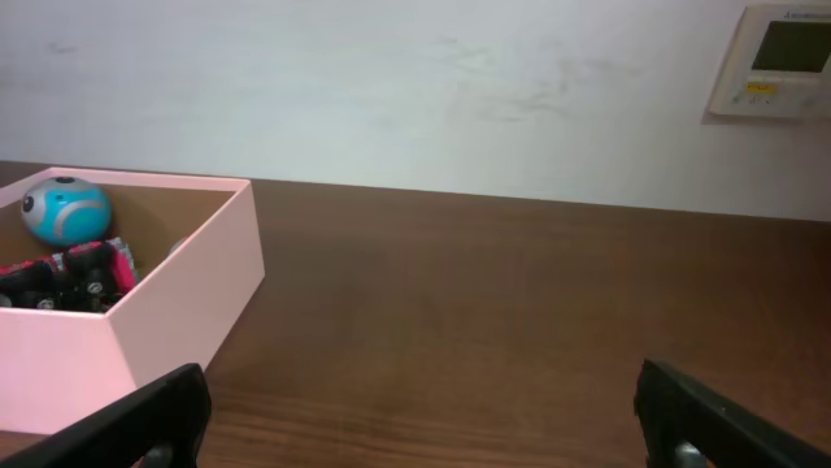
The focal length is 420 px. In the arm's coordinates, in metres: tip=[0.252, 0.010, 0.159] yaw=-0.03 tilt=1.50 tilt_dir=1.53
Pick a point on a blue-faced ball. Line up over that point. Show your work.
Blue-faced ball: at (65, 206)
Spot straight below the gripper: below the image
Error right in the image ~ -0.279 m
Error up in the image ~ 0.242 m
Image right, in the arm's axes = (cos(yaw), sin(yaw)) = (cos(-0.03), sin(-0.03)) = (1.000, -0.030)
Image up, in the arm's axes = (-sin(yaw), cos(yaw)) = (0.030, 1.000)
Move = error right * image right + error up * image up = -0.279 * (1.000, -0.030) + 0.242 * (0.030, 1.000) = (-0.272, 0.250) m
New position = tip + move = (0.252, 0.010) + (-0.272, 0.250) = (-0.020, 0.260) m
Distance to move = sqrt((-0.272)**2 + 0.250**2) = 0.369 m
Lined up before the move (within 0.02 m)? 0.369 >= 0.02, so no
